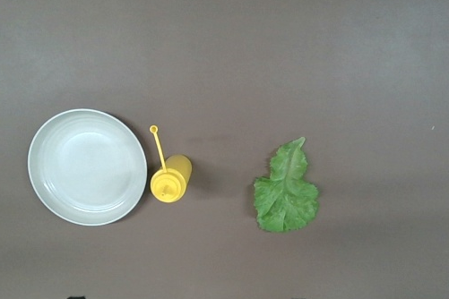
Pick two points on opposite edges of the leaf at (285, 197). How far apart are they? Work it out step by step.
Physical size ≈ 13.7 cm
Endpoints: (275, 155), (293, 229)
Size in pixels = √((293 - 275)² + (229 - 155)²) = 76 px
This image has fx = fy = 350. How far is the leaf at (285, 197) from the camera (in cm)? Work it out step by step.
Depth = focal length · physical size / size in pixels = 350 · 13.7 / 76 = 63.1 cm
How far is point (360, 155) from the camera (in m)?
0.599
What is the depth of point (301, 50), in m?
0.561
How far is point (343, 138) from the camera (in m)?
0.593
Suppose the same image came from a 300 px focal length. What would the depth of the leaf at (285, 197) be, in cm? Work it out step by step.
Depth = focal length · physical size / size in pixels = 300 · 13.7 / 76 = 54.1 cm
